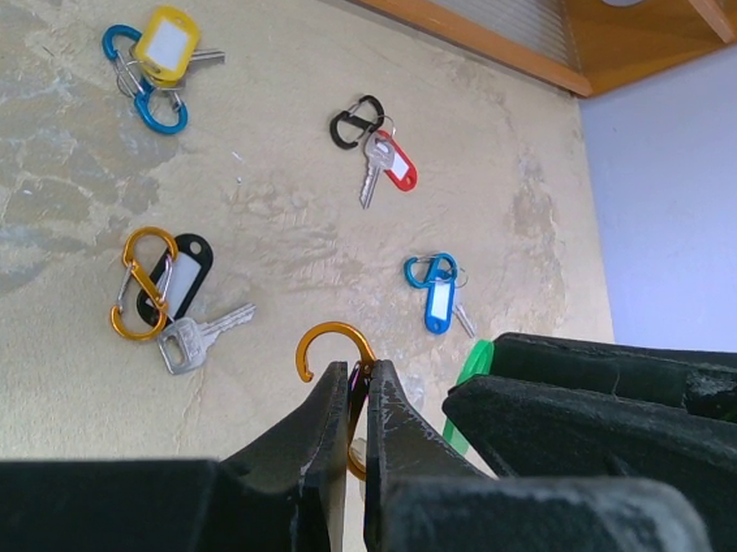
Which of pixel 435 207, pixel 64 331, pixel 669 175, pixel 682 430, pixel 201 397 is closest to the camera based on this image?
pixel 682 430

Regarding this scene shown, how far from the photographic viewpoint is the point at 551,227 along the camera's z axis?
0.502 metres

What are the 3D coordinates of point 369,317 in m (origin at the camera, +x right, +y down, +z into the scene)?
(0.001, 0.026, 0.321)

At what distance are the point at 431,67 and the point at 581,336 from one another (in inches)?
12.23

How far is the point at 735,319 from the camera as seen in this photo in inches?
19.89

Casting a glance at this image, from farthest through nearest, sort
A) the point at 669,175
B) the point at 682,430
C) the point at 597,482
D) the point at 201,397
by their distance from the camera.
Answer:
the point at 669,175, the point at 201,397, the point at 682,430, the point at 597,482

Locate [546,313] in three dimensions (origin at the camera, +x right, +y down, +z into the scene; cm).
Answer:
(16.9, 3.5, 47.2)

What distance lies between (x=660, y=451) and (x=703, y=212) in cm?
53.1

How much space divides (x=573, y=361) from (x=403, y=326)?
21.8 cm

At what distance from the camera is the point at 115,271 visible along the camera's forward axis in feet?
0.739

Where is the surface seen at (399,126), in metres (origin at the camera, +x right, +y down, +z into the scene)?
(0.022, -0.106, 0.363)

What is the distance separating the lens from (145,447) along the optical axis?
0.735ft

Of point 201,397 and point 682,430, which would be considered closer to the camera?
point 682,430

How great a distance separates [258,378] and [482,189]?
0.835 feet

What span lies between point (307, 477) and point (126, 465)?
0.038 metres

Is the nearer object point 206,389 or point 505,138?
point 206,389

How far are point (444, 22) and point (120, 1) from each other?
229mm

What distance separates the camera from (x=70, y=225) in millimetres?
216

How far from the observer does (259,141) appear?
0.284 meters

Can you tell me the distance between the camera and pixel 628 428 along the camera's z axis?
0.095 meters

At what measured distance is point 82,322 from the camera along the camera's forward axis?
21.4cm

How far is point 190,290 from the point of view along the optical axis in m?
0.244

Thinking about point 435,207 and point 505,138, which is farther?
point 505,138
